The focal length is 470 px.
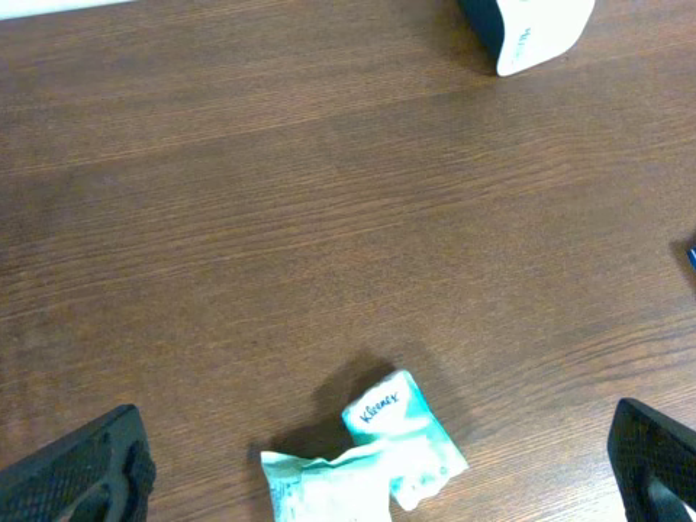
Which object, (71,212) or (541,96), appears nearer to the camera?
(71,212)

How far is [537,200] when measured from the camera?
37.8 cm

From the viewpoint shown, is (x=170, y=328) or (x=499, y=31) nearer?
(x=170, y=328)

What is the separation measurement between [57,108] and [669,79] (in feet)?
1.755

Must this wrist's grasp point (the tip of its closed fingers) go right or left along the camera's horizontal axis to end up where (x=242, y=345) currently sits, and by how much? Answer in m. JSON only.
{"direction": "left", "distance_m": 0.081}

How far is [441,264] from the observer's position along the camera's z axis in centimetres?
36.2

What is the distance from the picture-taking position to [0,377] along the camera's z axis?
33.6cm

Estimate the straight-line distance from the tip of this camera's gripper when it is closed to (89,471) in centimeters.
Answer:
5.1

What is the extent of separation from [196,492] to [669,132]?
1.571ft

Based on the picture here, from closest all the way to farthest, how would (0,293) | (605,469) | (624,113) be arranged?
(605,469) < (0,293) < (624,113)

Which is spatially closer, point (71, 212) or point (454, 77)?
point (71, 212)

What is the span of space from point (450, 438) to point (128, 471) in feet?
0.906

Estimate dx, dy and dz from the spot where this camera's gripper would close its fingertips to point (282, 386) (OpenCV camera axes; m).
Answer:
(-0.052, 0.055, 0.242)

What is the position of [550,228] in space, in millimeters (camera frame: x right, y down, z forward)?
(165, -27, 372)

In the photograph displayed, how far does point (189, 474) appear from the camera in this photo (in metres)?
0.320

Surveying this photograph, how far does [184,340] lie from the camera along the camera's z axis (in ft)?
1.131

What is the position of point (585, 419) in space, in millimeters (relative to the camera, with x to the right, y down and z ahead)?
(174, 117, 331)

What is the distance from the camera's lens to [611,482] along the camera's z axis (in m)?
0.320

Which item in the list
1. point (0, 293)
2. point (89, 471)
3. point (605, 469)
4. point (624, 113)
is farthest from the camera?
point (624, 113)

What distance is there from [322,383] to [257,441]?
58 millimetres

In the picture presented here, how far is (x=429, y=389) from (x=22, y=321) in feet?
0.962

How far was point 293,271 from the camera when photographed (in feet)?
1.179

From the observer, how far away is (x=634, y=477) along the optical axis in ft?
0.273

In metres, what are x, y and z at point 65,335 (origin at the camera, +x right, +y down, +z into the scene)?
(-0.198, 0.053, 0.345)

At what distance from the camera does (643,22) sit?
0.432m

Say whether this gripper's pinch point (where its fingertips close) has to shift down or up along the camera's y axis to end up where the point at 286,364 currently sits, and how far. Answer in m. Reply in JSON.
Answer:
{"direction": "down", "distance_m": 0.040}

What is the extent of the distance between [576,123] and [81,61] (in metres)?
0.424
